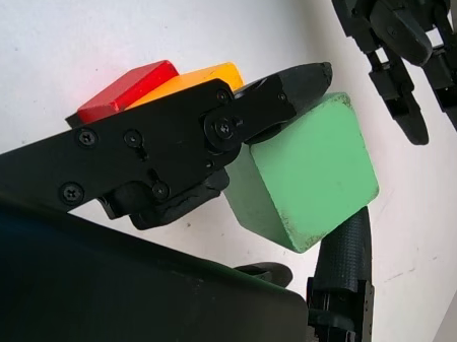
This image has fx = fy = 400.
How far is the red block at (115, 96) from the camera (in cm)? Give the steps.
Real size: about 6.6 cm
Endpoints: (80, 120), (169, 62)
Size in the image = sqrt((169 - 80)^2 + (120 - 62)^2) = 106 px
Distance from the camera = focal length * real size / size in the image = 400 * 6.6 / 106 = 24.9 cm
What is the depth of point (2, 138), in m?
0.218
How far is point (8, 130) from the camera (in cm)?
22.0
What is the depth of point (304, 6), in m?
0.404
